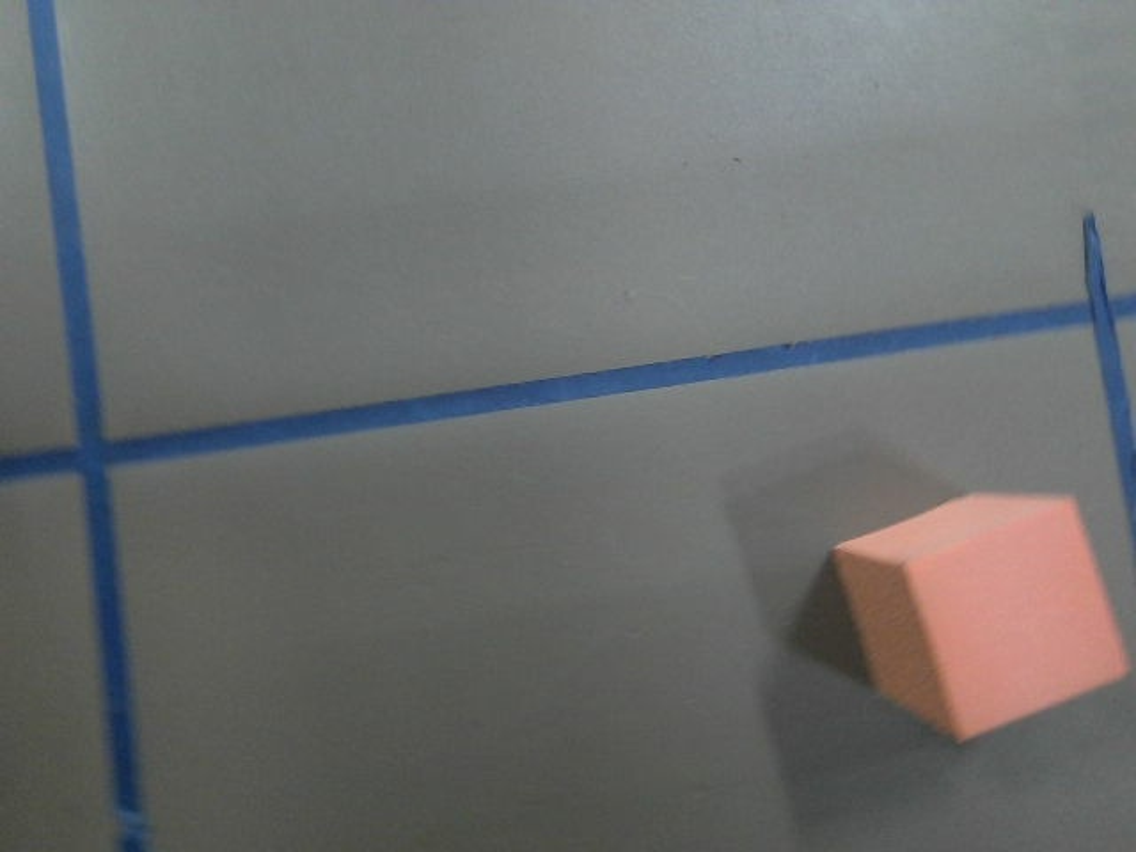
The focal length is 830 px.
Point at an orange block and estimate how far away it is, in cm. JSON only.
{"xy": [987, 611], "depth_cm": 26.6}
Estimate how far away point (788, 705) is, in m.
0.319
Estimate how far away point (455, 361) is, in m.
0.317
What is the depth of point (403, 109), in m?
0.321
